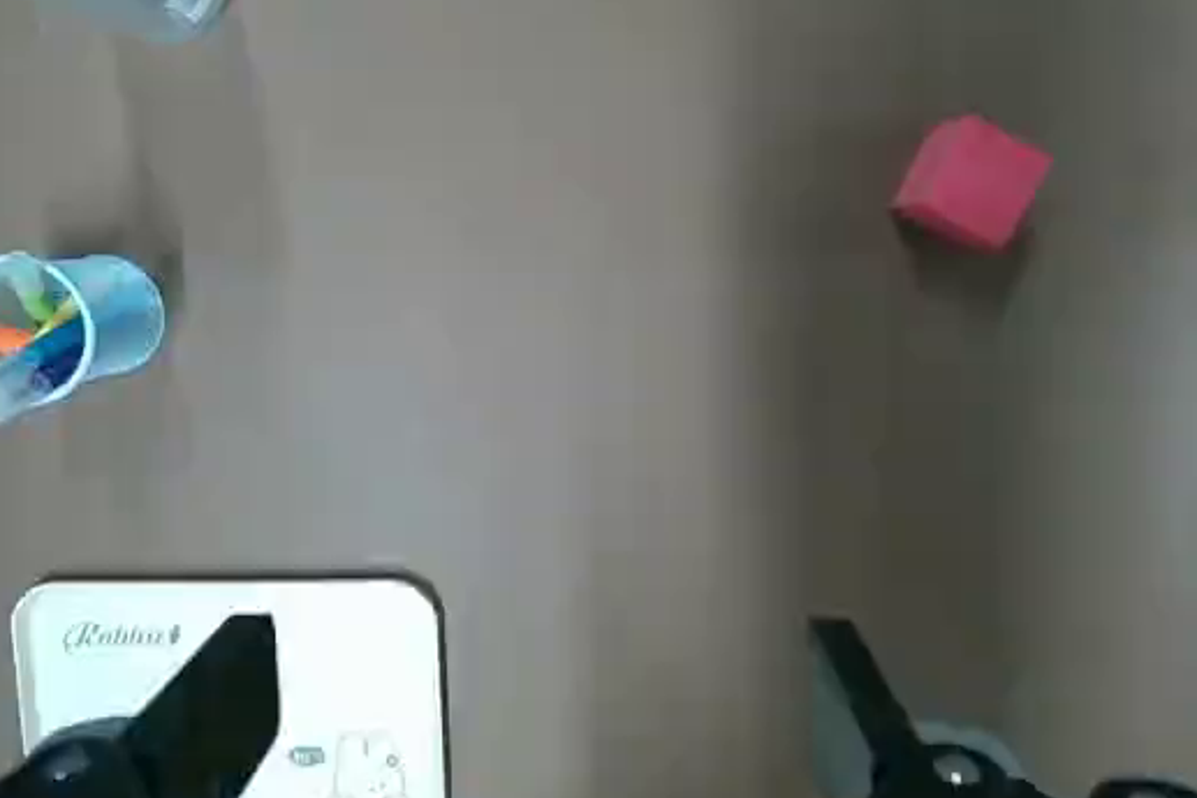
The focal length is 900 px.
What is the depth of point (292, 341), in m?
0.62
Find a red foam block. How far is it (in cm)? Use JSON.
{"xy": [973, 179], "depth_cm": 54.7}
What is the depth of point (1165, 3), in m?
0.59
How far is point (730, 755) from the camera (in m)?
0.66
